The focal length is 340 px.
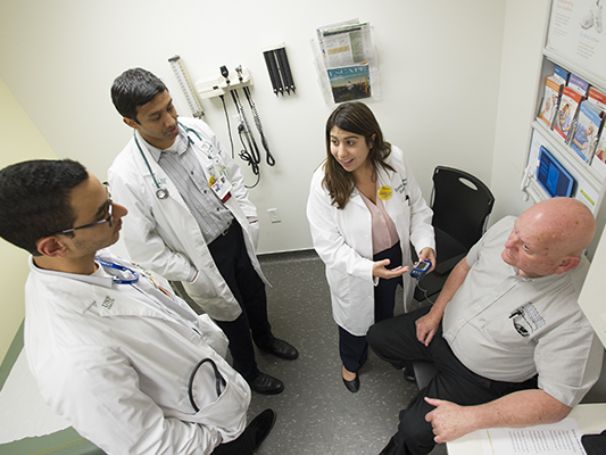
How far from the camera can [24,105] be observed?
7.32ft

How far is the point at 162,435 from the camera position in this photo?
3.12ft

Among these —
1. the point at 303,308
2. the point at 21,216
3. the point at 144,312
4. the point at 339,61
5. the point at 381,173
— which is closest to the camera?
the point at 21,216

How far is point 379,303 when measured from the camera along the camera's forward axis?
1798 mm

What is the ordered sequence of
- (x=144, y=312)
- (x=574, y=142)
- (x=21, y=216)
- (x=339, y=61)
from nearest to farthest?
(x=21, y=216) → (x=144, y=312) → (x=574, y=142) → (x=339, y=61)

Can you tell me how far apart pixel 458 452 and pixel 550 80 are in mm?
1378

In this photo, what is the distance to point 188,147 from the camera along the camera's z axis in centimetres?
163

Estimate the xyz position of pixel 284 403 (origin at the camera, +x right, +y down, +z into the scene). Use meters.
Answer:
(-0.11, 1.01, 1.97)

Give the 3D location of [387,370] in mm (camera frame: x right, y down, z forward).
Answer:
(491, 839, 2033)

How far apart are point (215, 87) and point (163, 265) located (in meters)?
1.11

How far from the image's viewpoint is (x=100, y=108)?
7.29ft

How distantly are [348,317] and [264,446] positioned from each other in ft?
2.72

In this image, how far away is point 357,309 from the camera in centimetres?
171

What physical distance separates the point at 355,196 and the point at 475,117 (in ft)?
3.70

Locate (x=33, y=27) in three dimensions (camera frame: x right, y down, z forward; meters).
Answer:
(-1.58, -1.17, 1.94)

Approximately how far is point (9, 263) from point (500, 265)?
7.87ft

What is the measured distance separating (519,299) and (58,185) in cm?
147

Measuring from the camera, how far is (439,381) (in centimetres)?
140

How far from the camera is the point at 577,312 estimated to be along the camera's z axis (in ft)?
3.55

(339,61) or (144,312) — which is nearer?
(144,312)

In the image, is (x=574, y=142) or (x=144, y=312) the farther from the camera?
(x=574, y=142)

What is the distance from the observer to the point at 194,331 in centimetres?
125
